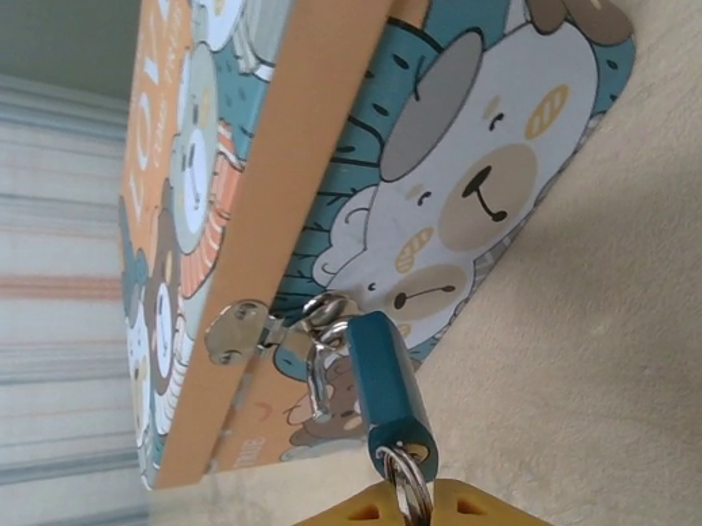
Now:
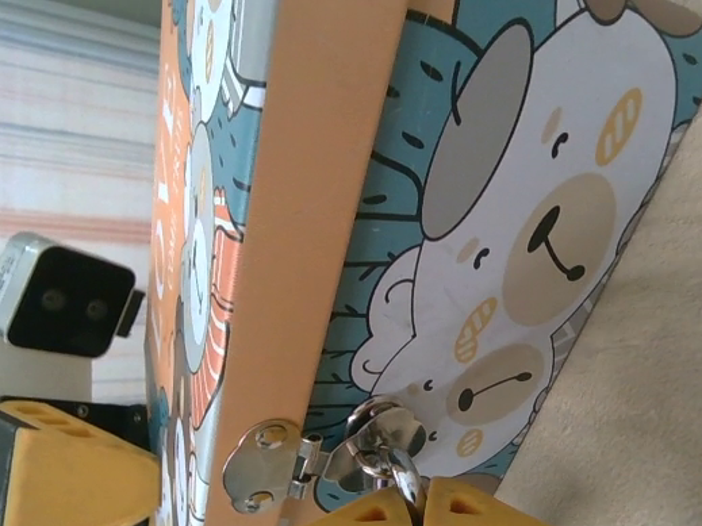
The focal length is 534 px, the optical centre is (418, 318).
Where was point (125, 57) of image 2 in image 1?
[73, 124]
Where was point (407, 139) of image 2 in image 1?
moved
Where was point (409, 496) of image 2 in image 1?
moved
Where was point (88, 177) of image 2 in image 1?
[38, 237]
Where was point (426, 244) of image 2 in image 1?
moved
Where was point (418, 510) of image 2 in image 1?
on the gripper
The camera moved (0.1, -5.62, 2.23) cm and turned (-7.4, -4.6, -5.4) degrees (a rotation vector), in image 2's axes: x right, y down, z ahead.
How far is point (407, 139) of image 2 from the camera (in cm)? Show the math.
In image 1: it moved, so can't triangulate
Depth ≈ 6.7 cm
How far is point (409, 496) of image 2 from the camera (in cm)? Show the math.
In image 1: it moved, so can't triangulate
Depth ≈ 8.5 cm
